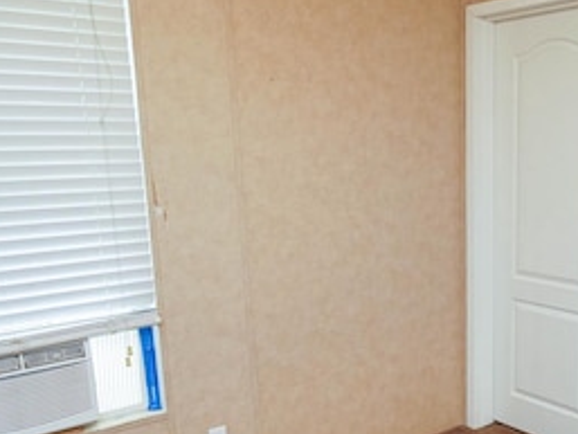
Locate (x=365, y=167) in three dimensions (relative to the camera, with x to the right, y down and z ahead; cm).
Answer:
(36, -22, 307)

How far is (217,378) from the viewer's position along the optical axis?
9.13 feet

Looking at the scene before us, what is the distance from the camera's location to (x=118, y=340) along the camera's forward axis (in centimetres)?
266

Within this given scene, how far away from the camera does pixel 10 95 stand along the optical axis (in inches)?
96.6

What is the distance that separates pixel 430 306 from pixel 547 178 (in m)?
0.86

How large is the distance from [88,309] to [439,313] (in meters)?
1.63

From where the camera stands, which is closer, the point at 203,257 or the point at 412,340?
the point at 203,257

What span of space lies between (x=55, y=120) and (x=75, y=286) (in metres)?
0.56

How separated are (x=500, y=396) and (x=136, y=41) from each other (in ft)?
7.77

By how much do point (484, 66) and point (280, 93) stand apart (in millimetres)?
1048

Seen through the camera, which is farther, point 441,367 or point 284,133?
point 441,367

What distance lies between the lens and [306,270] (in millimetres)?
2962

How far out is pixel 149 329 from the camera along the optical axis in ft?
8.81

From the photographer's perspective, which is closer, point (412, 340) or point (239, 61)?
point (239, 61)

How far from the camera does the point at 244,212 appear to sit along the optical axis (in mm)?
2799

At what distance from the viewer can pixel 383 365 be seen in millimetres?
3198

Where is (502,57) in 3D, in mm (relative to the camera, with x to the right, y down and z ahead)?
(1034, -774, 3190)

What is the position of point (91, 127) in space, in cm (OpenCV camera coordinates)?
(-63, -29, 256)

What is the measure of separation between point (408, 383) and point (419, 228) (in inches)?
30.6

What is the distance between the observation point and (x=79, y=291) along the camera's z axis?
2.57m

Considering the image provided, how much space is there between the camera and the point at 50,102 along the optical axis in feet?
8.21
